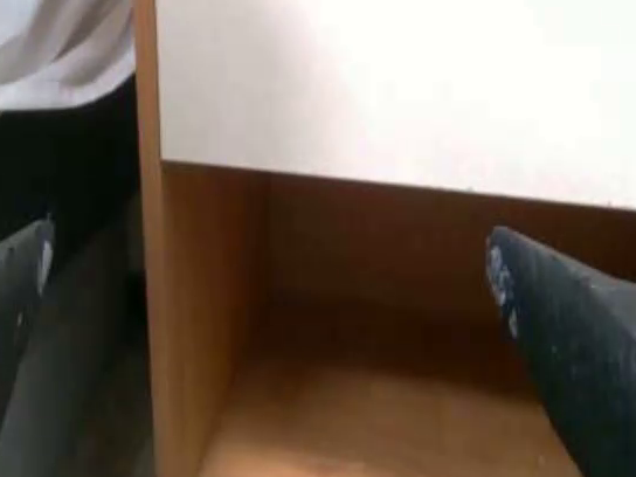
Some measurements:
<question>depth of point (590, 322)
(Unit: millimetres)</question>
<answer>approx. 100 millimetres</answer>
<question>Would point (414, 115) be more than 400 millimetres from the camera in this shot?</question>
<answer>no</answer>
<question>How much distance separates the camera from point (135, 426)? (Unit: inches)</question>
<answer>approx. 23.1 inches</answer>
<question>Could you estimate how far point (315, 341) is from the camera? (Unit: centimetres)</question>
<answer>approx. 61.0 centimetres</answer>
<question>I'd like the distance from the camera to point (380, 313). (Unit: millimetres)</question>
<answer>approx. 661 millimetres</answer>
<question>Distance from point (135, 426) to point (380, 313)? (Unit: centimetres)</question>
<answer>approx. 28.7 centimetres</answer>
